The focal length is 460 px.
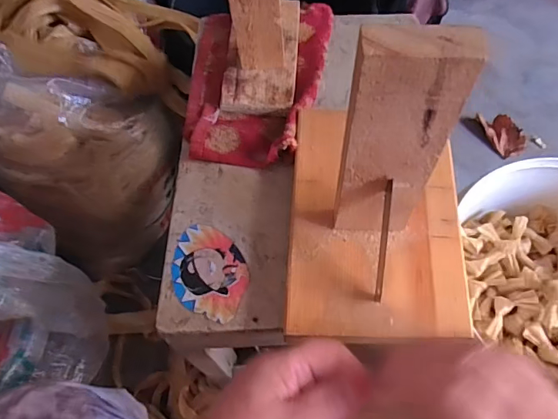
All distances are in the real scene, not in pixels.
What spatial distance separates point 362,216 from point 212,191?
0.485 ft

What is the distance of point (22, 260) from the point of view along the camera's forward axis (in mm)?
489

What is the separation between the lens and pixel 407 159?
10.97 inches

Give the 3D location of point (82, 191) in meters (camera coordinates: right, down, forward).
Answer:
(-0.266, -0.025, 0.651)

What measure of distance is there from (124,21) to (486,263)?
0.551 m

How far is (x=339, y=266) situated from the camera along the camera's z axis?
362mm

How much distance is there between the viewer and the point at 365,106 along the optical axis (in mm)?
236

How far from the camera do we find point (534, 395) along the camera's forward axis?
23.5cm

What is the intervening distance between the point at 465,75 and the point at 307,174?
7.97 inches

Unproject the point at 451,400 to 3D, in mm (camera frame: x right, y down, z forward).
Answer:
(85, 94, 222)

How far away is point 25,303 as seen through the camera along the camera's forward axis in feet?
1.580

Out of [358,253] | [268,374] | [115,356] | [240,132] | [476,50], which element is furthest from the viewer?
[115,356]

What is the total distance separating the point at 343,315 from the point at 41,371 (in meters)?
0.434

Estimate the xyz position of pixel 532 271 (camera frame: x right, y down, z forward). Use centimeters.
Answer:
(30.3, 7.3, 53.0)

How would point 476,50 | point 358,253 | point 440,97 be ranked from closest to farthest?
point 476,50, point 440,97, point 358,253

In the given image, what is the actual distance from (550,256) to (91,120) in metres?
0.606

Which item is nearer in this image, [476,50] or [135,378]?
[476,50]

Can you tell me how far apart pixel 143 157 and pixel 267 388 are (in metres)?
0.480

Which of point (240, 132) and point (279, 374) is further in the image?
point (240, 132)

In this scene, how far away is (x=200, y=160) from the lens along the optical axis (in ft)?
1.436

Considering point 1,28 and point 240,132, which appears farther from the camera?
point 1,28

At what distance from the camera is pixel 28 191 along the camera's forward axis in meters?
0.667

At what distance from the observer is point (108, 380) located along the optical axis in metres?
0.758
